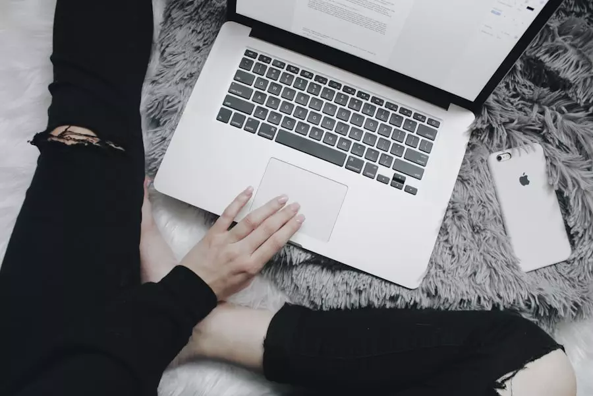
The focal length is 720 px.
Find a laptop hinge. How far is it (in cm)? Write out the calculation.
Pixel: (350, 63)
Endpoints: (254, 28), (449, 101)
Apparent span = sqrt((449 - 254)^2 + (101 - 28)^2) = 208 px
Actual span ≈ 26.7 cm
Distance = focal length * actual span / apparent span = 720 * 26.7 / 208 = 92.4 cm
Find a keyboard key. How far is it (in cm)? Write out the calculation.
Pixel: (311, 148)
Endpoints: (278, 135), (345, 161)
Apparent span = sqrt((345 - 278)^2 + (161 - 135)^2) = 72 px
Actual span ≈ 9.1 cm
Distance = focal length * actual span / apparent span = 720 * 9.1 / 72 = 91.0 cm
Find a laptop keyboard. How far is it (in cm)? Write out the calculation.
Pixel: (329, 121)
Endpoints: (230, 83), (428, 158)
Apparent span = sqrt((428 - 230)^2 + (158 - 83)^2) = 212 px
Actual span ≈ 26.9 cm
Distance = focal length * actual span / apparent span = 720 * 26.9 / 212 = 91.4 cm
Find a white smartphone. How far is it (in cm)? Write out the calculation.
Pixel: (529, 207)
Endpoints: (510, 149), (546, 265)
Apparent span = sqrt((546 - 510)^2 + (265 - 149)^2) = 121 px
Actual span ≈ 16.2 cm
Distance = focal length * actual span / apparent span = 720 * 16.2 / 121 = 96.4 cm
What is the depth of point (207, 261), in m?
0.918
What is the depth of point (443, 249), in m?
0.950
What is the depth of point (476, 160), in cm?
97.1
